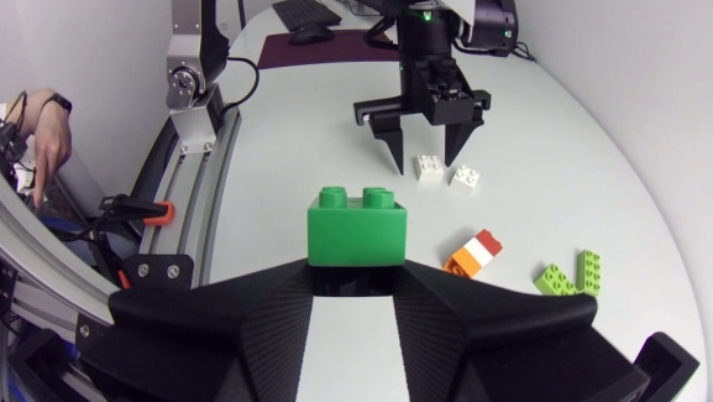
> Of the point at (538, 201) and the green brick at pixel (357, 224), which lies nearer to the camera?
The green brick at pixel (357, 224)
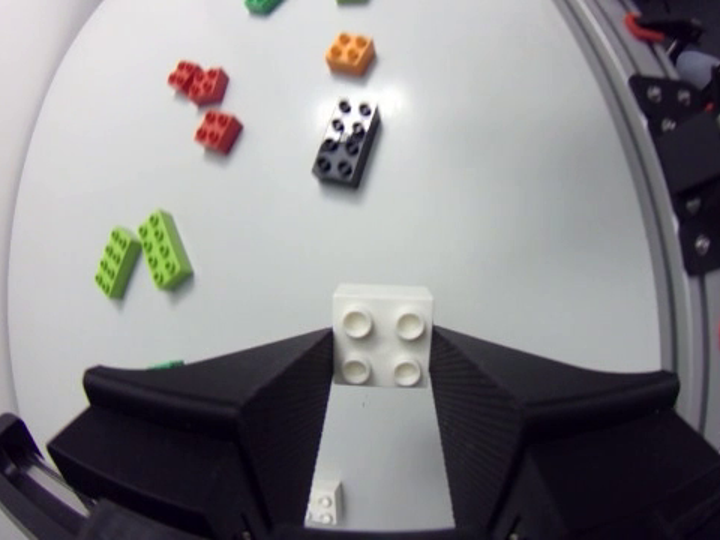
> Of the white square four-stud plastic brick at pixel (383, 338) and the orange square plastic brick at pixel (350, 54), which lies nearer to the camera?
The white square four-stud plastic brick
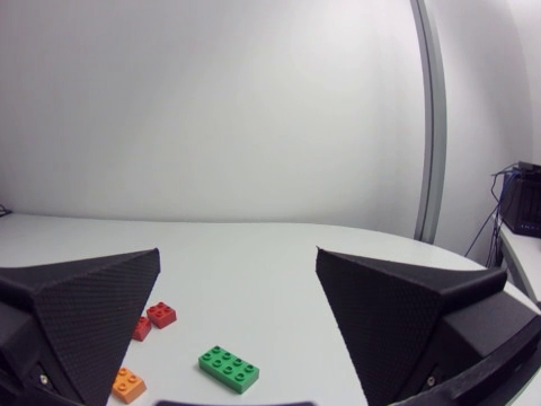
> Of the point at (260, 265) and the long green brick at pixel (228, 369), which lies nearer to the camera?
The long green brick at pixel (228, 369)
